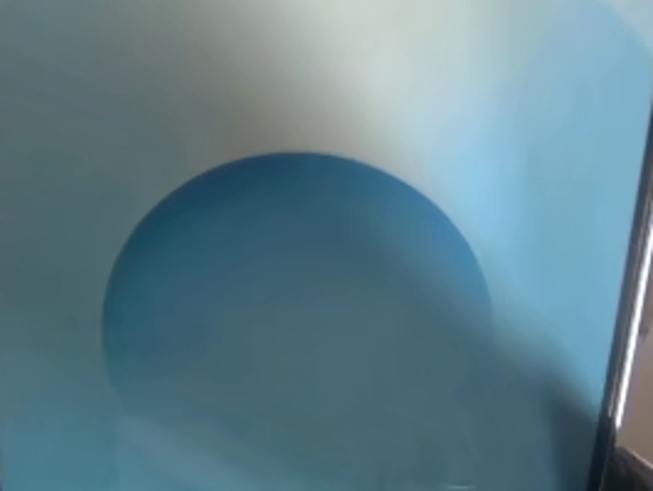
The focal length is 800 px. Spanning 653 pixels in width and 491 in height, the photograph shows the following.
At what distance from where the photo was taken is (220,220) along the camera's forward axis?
0.258 feet

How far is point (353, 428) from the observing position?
8.8 centimetres

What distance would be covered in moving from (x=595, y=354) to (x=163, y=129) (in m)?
0.050

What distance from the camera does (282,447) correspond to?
8.8cm

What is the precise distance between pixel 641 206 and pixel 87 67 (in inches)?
2.14

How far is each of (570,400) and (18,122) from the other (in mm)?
63

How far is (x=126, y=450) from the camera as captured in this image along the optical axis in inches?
3.46

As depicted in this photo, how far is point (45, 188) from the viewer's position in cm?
7.6

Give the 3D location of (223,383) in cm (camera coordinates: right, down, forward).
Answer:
(-1.1, 1.4, 8.5)

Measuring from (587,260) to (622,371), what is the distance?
0.014 m

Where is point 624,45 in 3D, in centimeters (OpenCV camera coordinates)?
(2.7, -1.8, 7.2)

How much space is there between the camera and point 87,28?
0.232ft

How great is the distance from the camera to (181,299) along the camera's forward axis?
0.082 m

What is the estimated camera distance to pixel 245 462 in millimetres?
89

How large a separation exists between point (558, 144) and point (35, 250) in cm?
5.2

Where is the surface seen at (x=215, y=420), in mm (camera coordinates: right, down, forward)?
(-12, 19, 87)

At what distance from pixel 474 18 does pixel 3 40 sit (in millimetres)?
43

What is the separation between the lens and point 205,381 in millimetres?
85
